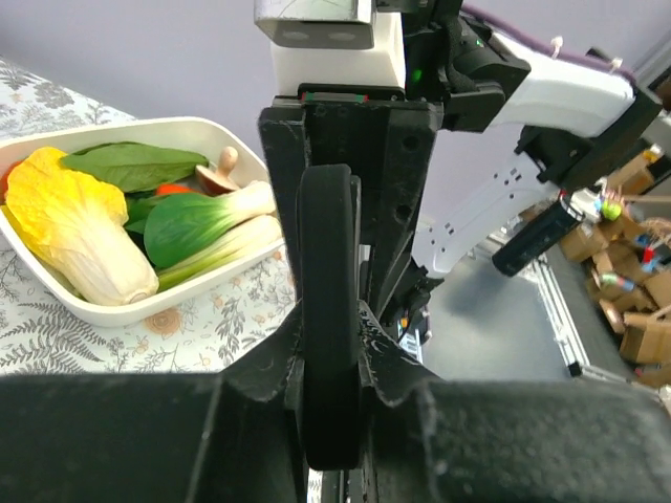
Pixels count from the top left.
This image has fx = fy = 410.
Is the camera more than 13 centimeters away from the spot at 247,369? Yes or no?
no

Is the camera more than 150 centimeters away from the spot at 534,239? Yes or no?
no

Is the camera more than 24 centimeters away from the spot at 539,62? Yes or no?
yes

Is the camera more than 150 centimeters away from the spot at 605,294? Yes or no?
yes

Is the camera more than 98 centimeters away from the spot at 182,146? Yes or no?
no

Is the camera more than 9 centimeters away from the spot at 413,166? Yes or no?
yes

